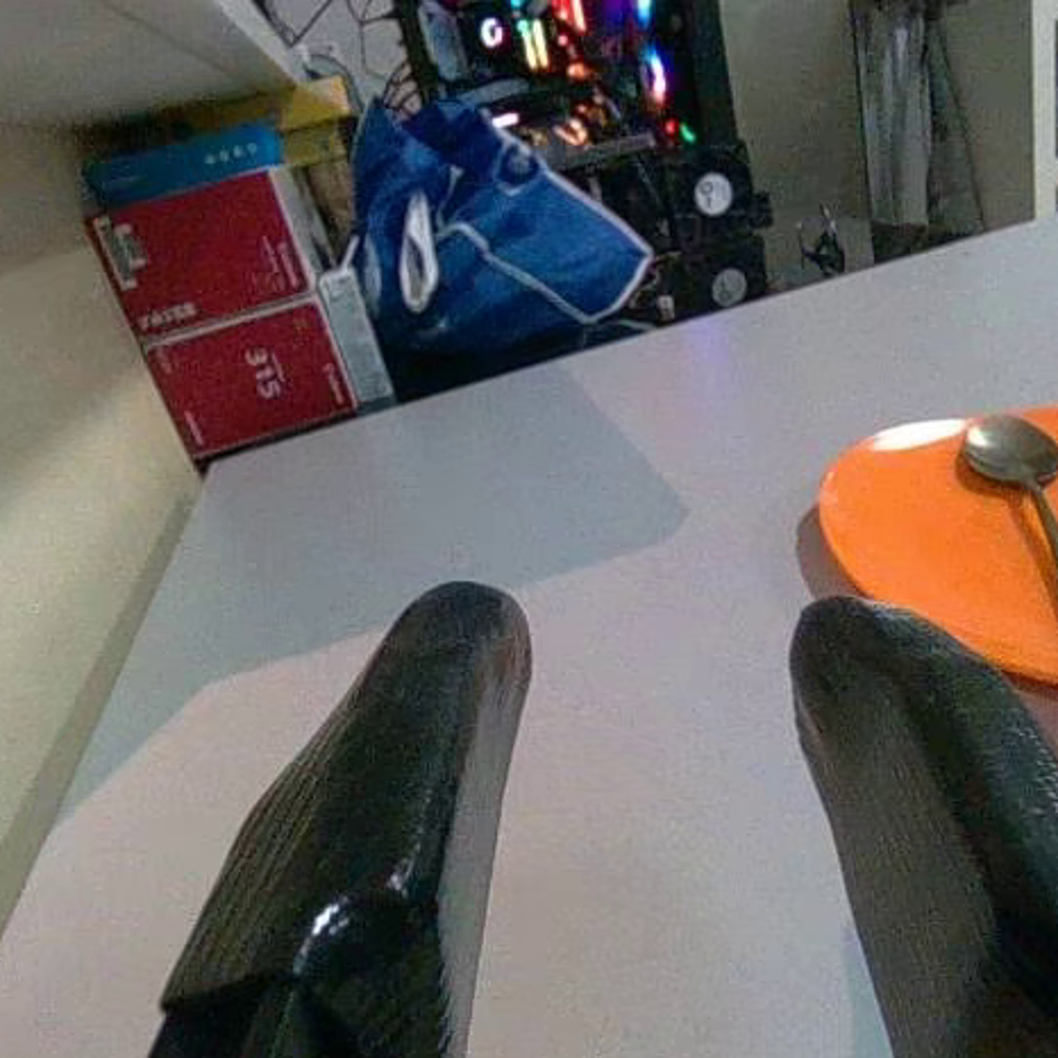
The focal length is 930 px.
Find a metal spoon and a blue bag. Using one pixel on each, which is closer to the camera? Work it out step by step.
Metal spoon: at (1009, 452), depth ≈ 41.3 cm
Blue bag: at (484, 255), depth ≈ 86.4 cm
Compare the depths: 41.3 < 86.4
Closer: metal spoon
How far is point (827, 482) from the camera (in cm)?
42.3
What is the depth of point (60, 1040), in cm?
27.3
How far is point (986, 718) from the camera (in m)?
0.071
